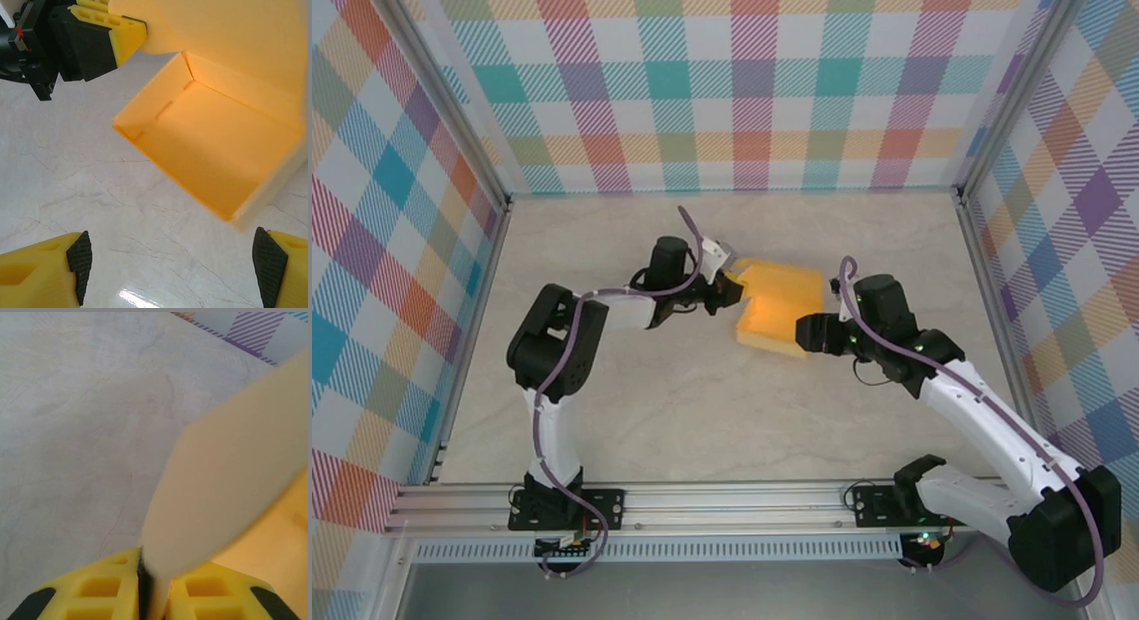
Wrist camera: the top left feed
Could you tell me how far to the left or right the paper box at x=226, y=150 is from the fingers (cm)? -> About 5.4 cm right.
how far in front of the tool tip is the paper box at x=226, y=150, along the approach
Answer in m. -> Close to 0.161 m.
